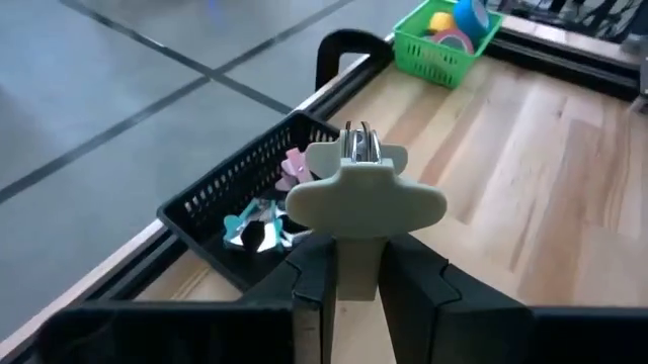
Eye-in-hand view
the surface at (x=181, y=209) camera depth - 0.229 m
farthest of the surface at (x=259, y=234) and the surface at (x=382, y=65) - the surface at (x=382, y=65)
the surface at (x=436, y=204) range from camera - 0.078 m
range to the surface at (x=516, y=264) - 0.267 m
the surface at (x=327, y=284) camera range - 0.068 m
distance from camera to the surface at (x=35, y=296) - 1.056 m
